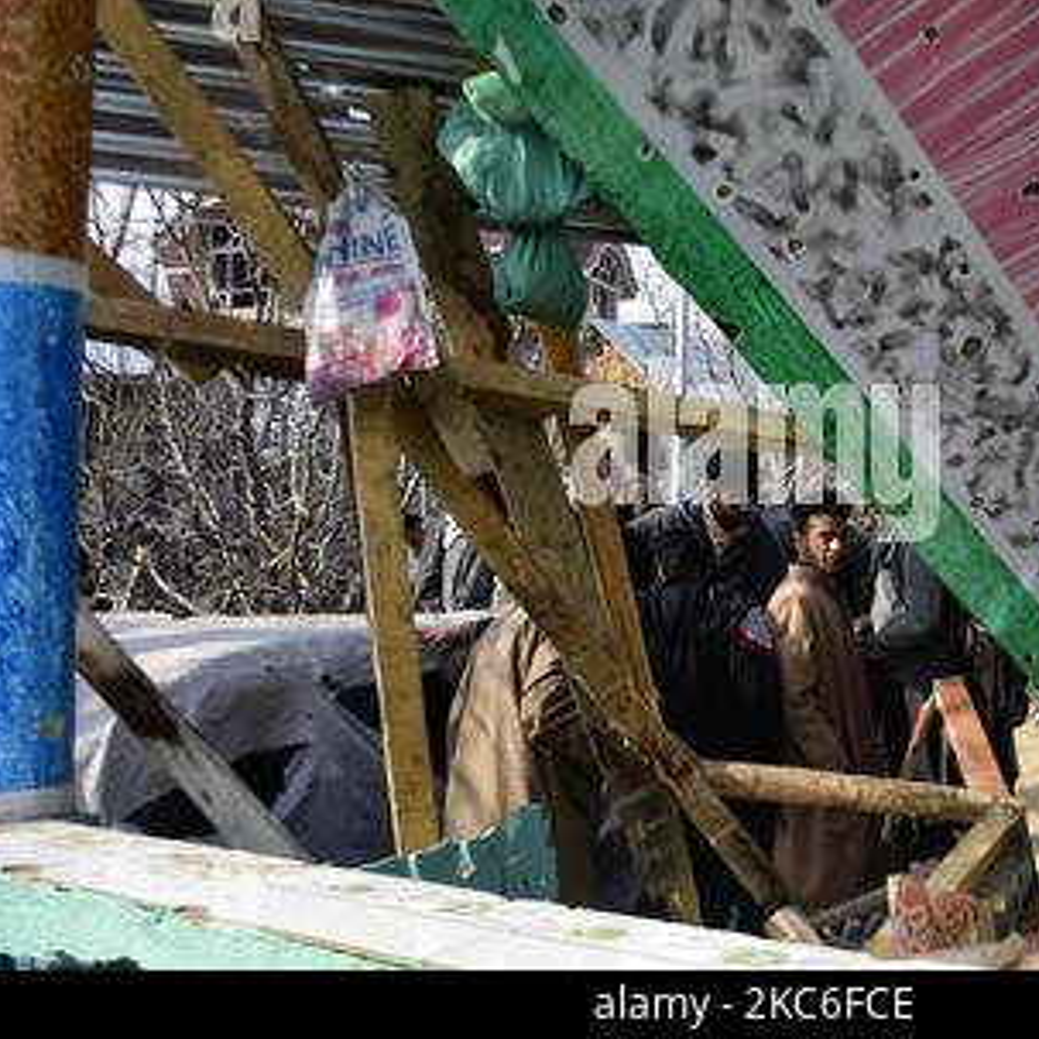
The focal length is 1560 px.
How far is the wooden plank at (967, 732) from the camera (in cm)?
397.8
